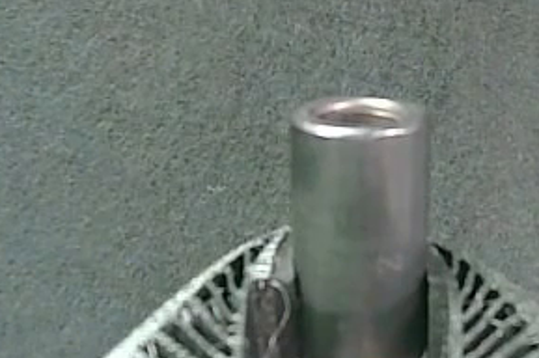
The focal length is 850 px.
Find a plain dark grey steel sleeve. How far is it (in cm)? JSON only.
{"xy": [359, 194], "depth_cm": 11.5}
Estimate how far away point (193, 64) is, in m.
0.203
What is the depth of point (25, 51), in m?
0.196
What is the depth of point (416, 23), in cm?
22.3
